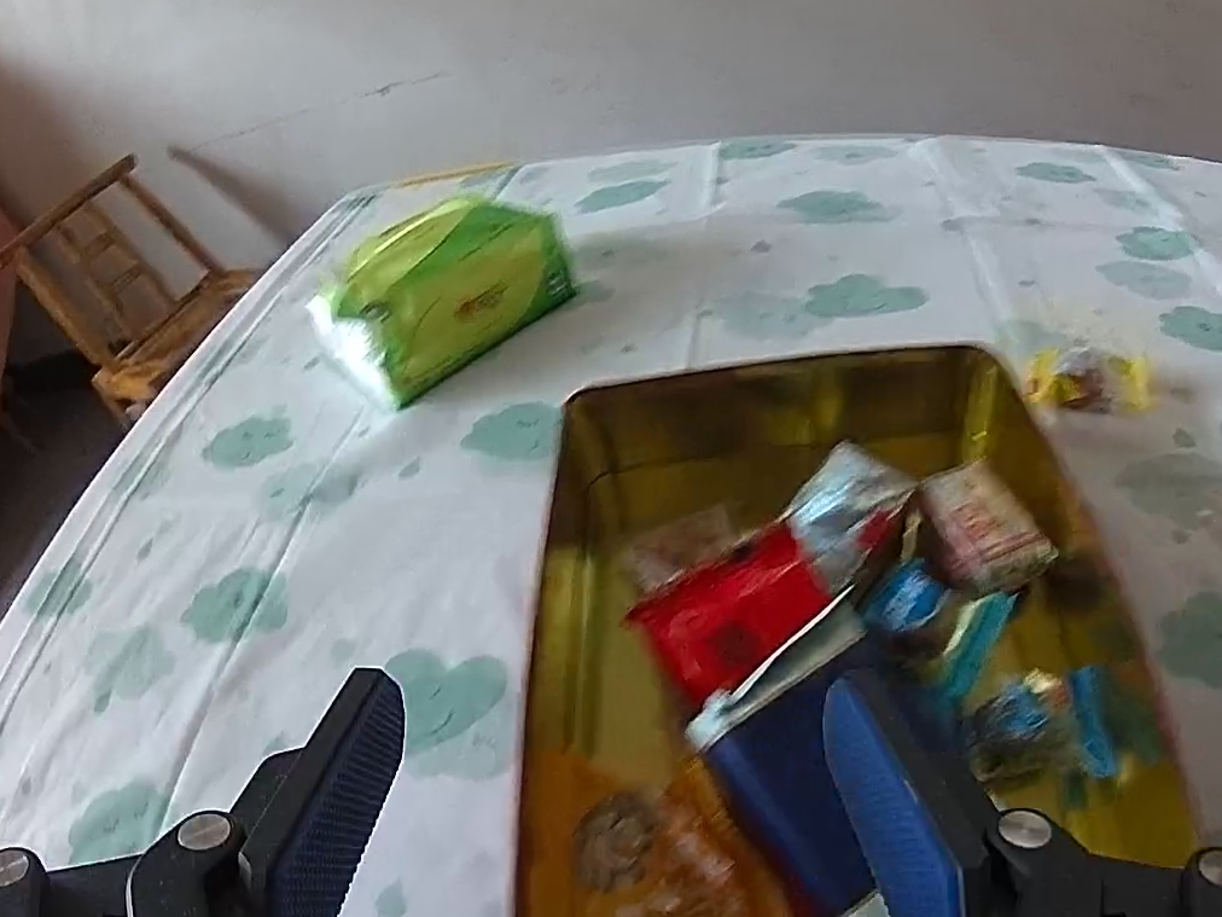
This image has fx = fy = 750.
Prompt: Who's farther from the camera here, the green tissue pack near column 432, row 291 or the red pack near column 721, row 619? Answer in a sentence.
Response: When the green tissue pack near column 432, row 291 and the red pack near column 721, row 619 are compared by camera distance, the farther is the green tissue pack.

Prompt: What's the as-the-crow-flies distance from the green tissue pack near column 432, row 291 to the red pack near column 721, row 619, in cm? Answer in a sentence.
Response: Taking depth into account, the green tissue pack near column 432, row 291 and the red pack near column 721, row 619 are 25.2 cm apart.

